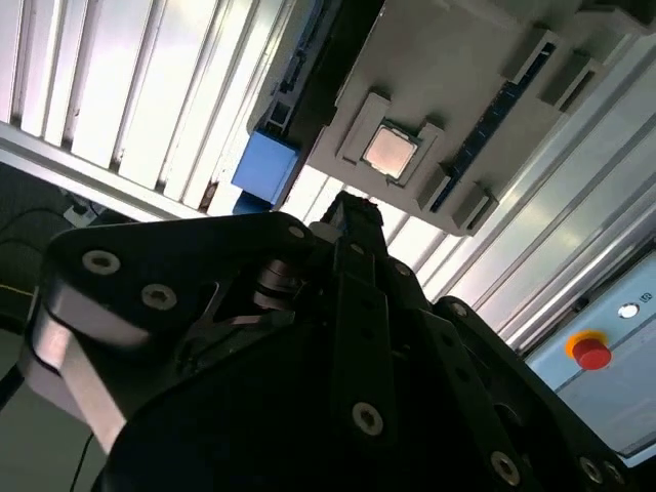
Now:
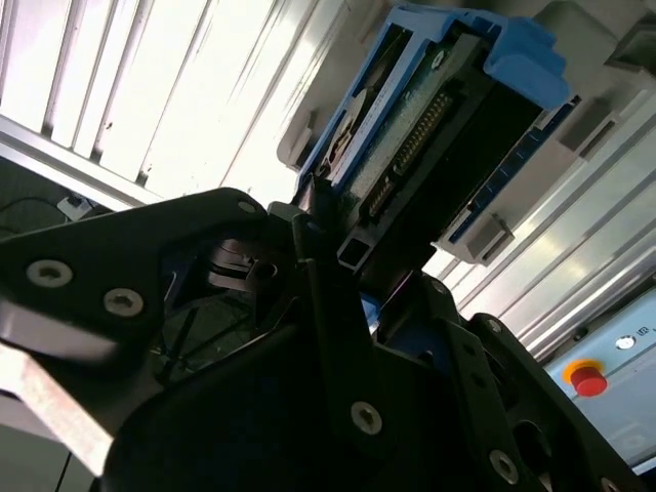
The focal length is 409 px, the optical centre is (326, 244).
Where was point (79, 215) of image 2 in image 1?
[86, 223]
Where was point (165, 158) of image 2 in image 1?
[136, 142]
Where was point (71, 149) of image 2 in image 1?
[41, 138]
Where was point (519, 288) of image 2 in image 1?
[512, 260]
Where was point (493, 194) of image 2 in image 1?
[471, 156]
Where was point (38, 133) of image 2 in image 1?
[8, 124]
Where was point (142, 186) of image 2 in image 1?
[116, 172]
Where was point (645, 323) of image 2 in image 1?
[647, 288]
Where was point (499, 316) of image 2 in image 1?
[493, 290]
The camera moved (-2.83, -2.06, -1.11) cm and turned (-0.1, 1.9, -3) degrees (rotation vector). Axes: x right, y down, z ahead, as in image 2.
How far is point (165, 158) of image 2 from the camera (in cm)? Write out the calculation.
Same point in image 1: (136, 142)
Lens distortion: small
With the camera's turn undone = (136, 142) rotated by (0.1, -1.9, 3) degrees = (125, 129)
Parallax in x = 125 − 165 = -40 px
Pixels from centre = 125 − 326 = -201 px
Depth = (focal length × move right − pixels from centre × move ahead) ÷ parallax = (409 × (-2.83) − (-201) × (-1.11)) ÷ (-40) = (-1157.47 − 223.11) ÷ (-40) = -1380.58 ÷ (-40) = 34.5 cm
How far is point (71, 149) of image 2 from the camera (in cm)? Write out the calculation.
Same point in image 1: (41, 138)
Lens distortion: small
With the camera's turn undone = (41, 138) rotated by (0.1, -1.9, 3) degrees = (26, 119)
Parallax in x = 26 − 71 = -45 px
Pixels from centre = 26 − 326 = -300 px
Depth = (focal length × move right − pixels from centre × move ahead) ÷ parallax = (409 × (-2.83) − (-300) × (-1.11)) ÷ (-45) = (-1157.47 − 333) ÷ (-45) = -1490.47 ÷ (-45) = 33.1 cm
